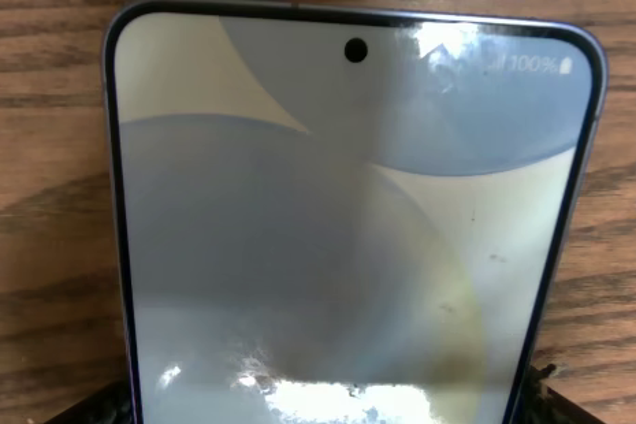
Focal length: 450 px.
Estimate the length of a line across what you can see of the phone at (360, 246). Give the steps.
Actual span: about 7.5 cm
Edge pixels: (119, 246), (561, 246)
Span in the image = 561 - 119 = 442 px
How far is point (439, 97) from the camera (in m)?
0.066
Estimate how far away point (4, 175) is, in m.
0.080
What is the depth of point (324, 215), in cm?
7.2
